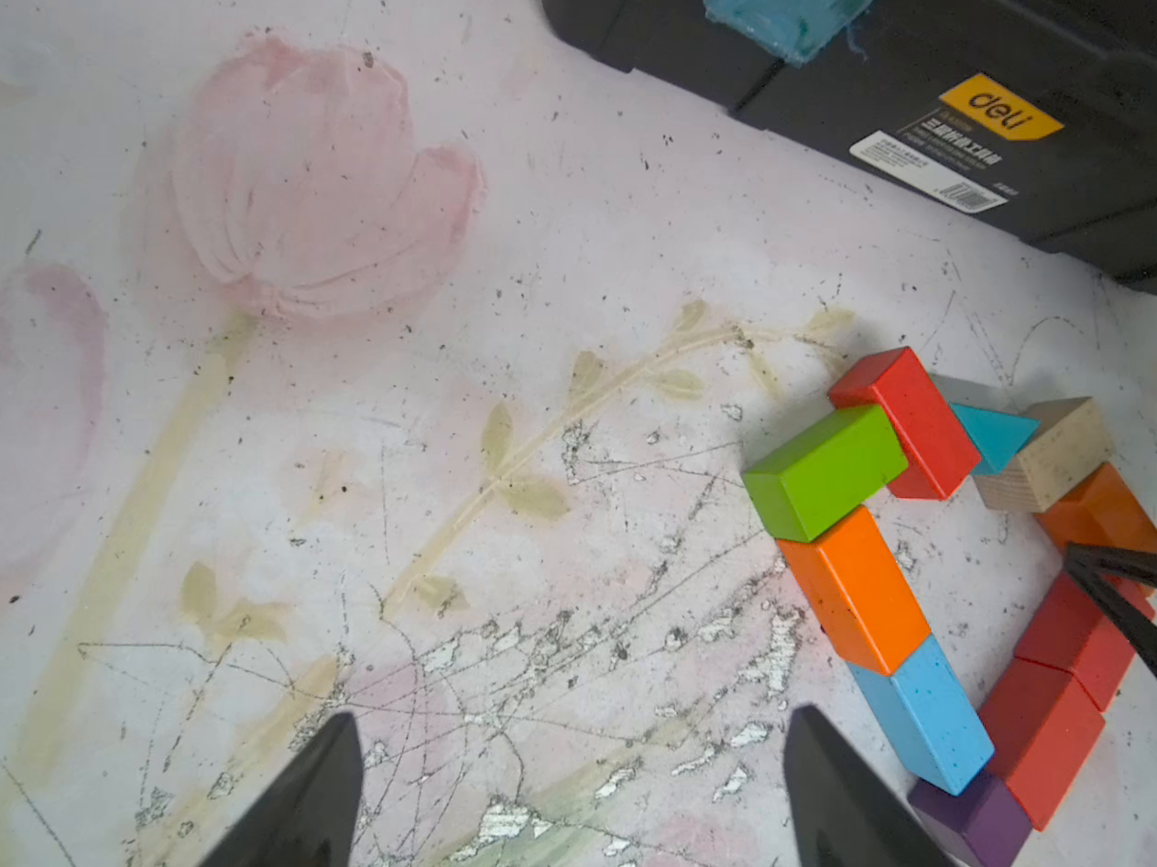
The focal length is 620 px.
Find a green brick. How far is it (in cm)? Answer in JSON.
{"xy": [840, 459], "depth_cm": 25.7}
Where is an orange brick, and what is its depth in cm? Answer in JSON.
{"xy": [846, 568], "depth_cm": 25.1}
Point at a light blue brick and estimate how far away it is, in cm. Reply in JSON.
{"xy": [920, 702], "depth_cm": 25.6}
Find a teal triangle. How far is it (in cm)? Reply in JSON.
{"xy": [999, 431], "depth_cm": 28.3}
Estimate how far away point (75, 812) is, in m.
0.19
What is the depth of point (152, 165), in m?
0.22
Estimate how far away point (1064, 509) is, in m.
0.30
